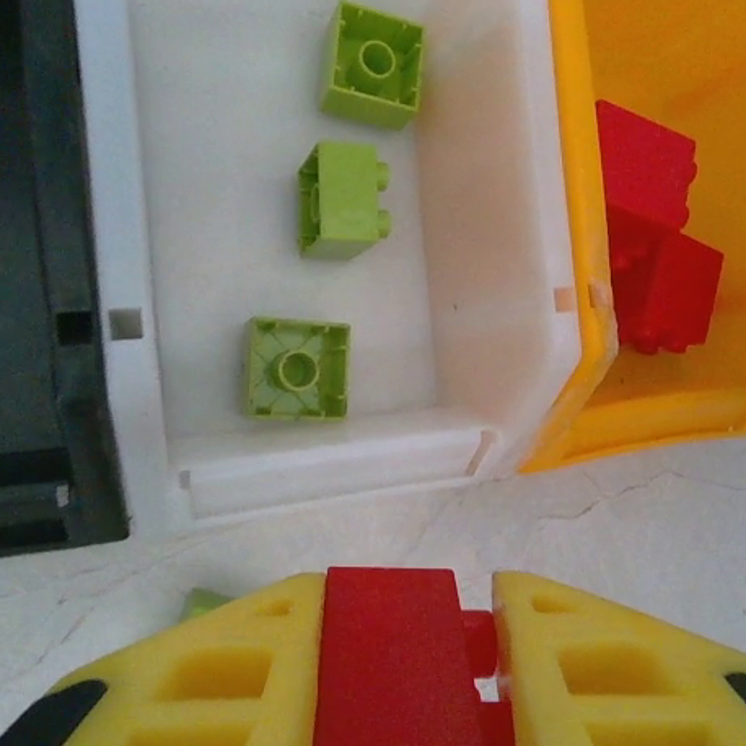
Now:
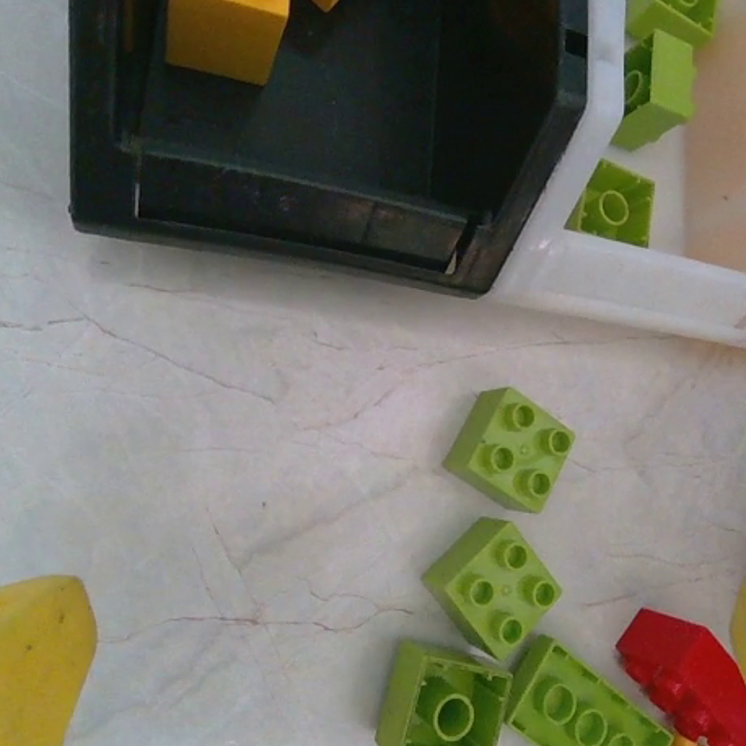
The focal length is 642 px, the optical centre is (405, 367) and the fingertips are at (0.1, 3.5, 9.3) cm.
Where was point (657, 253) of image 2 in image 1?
[322, 449]
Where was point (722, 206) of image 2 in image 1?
[454, 316]
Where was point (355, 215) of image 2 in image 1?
out of view
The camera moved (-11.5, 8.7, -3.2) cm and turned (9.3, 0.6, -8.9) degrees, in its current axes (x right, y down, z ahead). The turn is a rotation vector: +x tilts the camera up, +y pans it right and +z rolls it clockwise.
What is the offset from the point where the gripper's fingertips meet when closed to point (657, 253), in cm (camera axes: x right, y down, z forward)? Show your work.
Match in image 1: (322, 449)
Lens distortion: small
With the camera's turn undone = (322, 449) rotated by (-9.3, -0.6, 8.9) degrees = (292, 543)
Parallax in x = 292 - 657 = -365 px
Pixels from centre = 292 - 405 = -113 px
Depth = (focal length * move right - pixels from centre * move ahead) / parallax = (642 * (-11.5) - (-113) * (-3.2)) / (-365) = (-7383 - 361.6) / (-365) = -7744.6 / (-365) = 21.2 cm
Right of the camera = (x - centre x) * depth / focal length = (657 - 405) * 21.2 / 642 = 8.3 cm
Down from the camera = (y - centre y) * depth / focal length = (253 - 367) * 21.2 / 642 = -3.8 cm
From the fingertips = (right, down, depth) - fingertips = (8.3, -3.8, 21.2) - (0.1, 3.5, 9.3) = (8.2, -7.3, 11.9) cm
Would the fingertips close on that exact spot? no
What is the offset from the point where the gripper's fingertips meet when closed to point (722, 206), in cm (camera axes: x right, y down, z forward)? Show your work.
Match in image 1: (454, 316)
Lens distortion: small
With the camera's turn undone = (454, 316) rotated by (-9.3, -0.6, 8.9) degrees = (447, 428)
Parallax in x = 447 - 722 = -275 px
Pixels from centre = 447 - 405 = 42 px
Depth = (focal length * move right - pixels from centre * move ahead) / parallax = (642 * (-11.5) - 42 * (-3.2)) / (-275) = (-7383 - (-134.4)) / (-275) = -7248.6 / (-275) = 26.4 cm
Right of the camera ≈ 13.2 cm
Down from the camera ≈ -6.7 cm
From the fingertips = (right, down, depth) - fingertips = (13.2, -6.7, 26.4) - (0.1, 3.5, 9.3) = (13.1, -10.2, 17.1) cm
Would the fingertips close on that exact spot? no
